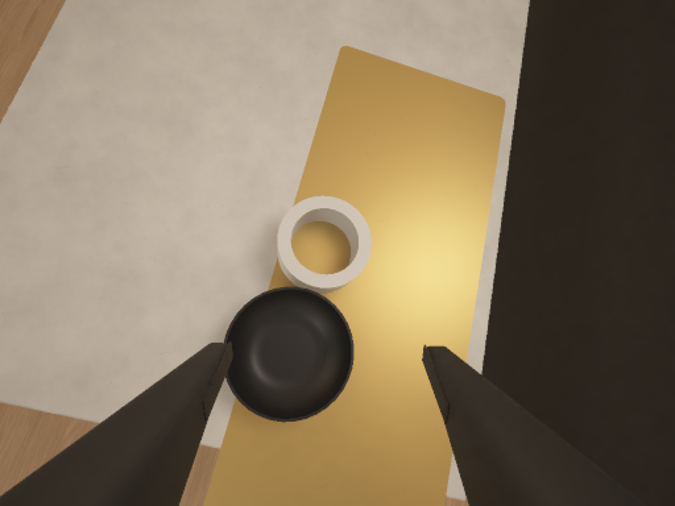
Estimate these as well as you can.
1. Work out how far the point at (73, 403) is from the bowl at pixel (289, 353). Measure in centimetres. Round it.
It's about 22 cm.
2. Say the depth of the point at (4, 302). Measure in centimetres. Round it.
Approximately 40 cm.
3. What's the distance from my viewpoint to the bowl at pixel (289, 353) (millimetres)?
Looks like 431 mm.
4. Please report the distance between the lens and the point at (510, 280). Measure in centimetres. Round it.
It's about 97 cm away.
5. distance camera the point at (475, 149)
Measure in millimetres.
Close to 534 mm.
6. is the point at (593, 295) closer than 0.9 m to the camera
yes
